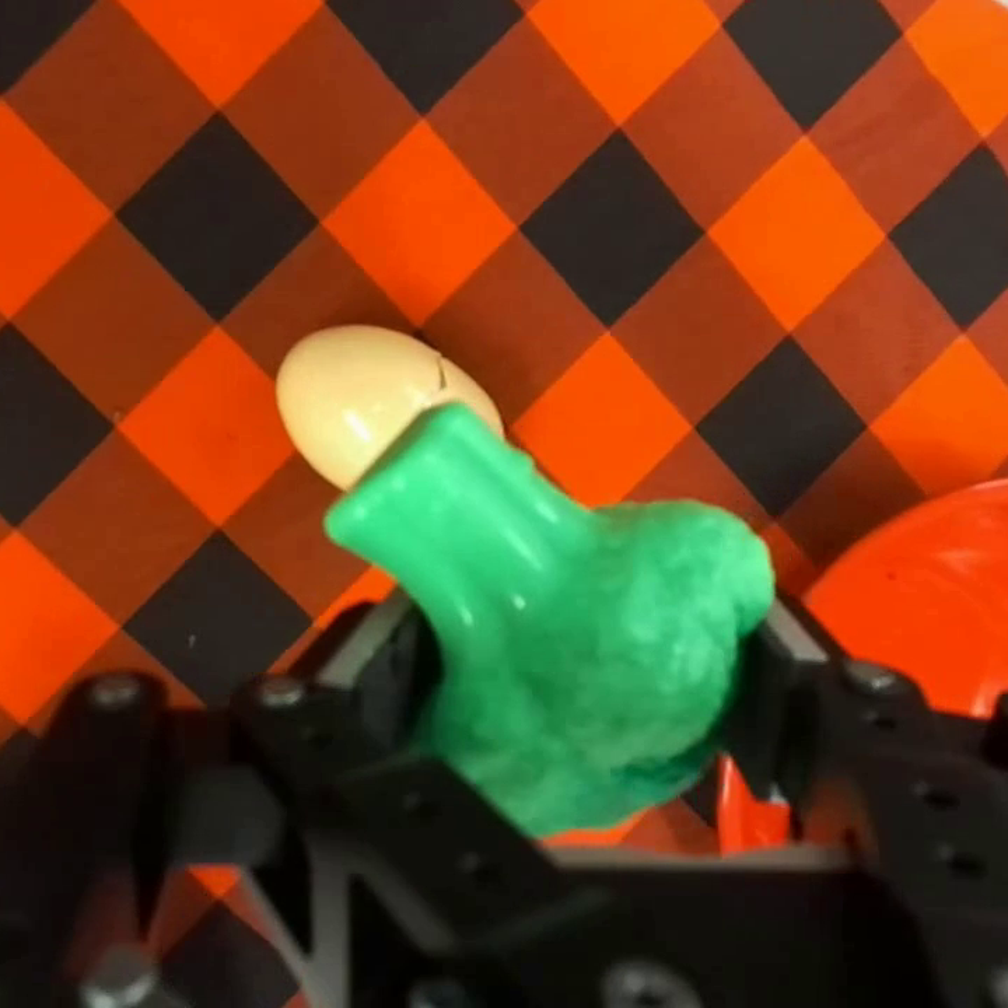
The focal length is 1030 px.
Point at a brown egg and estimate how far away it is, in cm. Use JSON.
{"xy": [360, 375], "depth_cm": 25.8}
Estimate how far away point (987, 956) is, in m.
0.08
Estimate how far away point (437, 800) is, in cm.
9.6
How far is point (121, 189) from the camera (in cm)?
28.1
